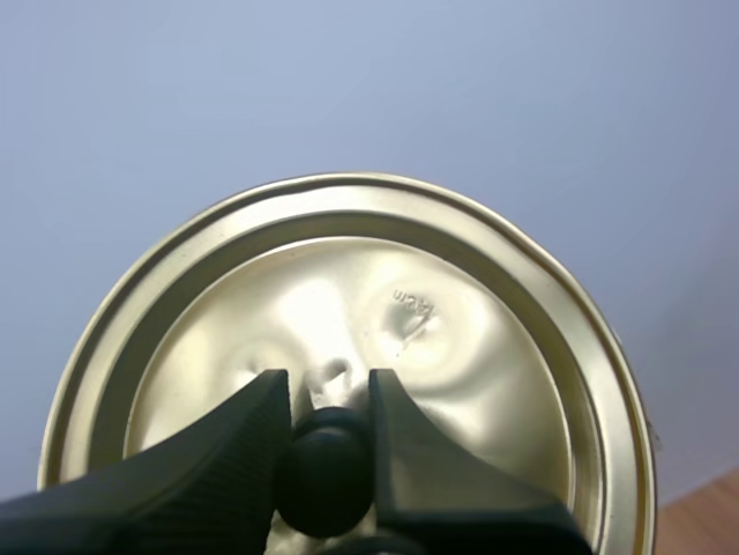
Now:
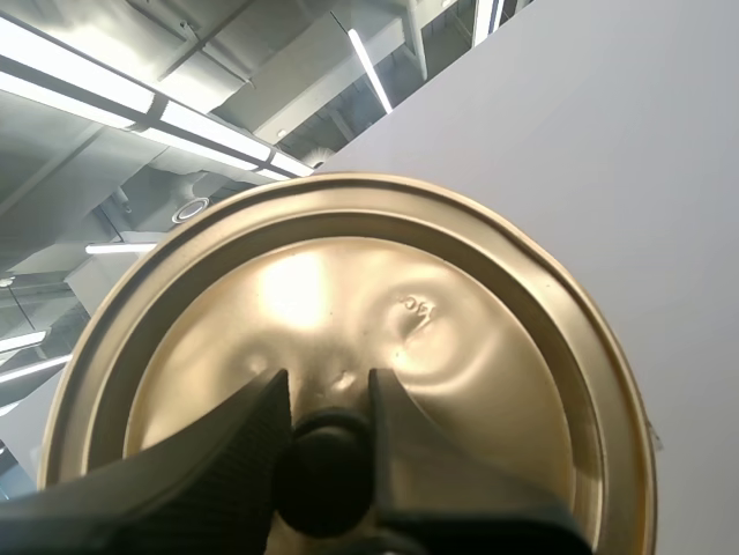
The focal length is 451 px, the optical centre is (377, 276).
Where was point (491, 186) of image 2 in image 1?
out of view
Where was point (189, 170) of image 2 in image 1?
out of view
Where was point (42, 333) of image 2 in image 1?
out of view
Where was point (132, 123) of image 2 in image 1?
out of view
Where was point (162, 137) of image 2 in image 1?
out of view
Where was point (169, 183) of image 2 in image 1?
out of view
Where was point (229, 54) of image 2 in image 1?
out of view
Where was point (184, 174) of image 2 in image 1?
out of view
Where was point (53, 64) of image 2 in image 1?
out of view
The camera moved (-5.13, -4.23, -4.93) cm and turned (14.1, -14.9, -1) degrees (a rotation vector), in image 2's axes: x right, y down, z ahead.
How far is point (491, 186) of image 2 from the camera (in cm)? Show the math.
Match in image 1: out of view, so can't triangulate
Depth: about 28.9 cm
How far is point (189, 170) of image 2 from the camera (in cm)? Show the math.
Match in image 1: out of view, so can't triangulate
Depth: about 115.1 cm
